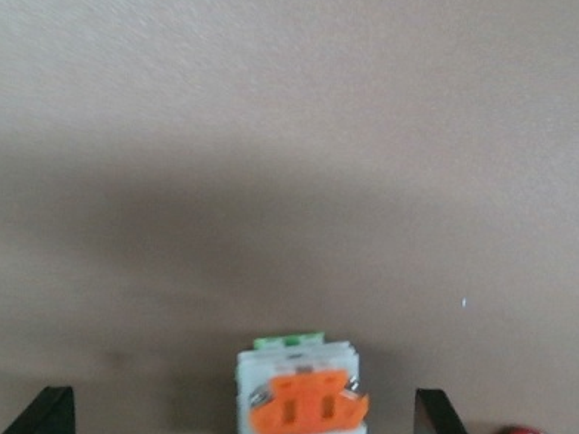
Prompt: What's the camera depth reading for the button at (305,422)? A rough figure will do.
Response: About 7 in

Prompt: If the jaws kept going straight ahead, would they pass within 2 in of the button at (305,422)? Answer yes or no.
Response: Yes

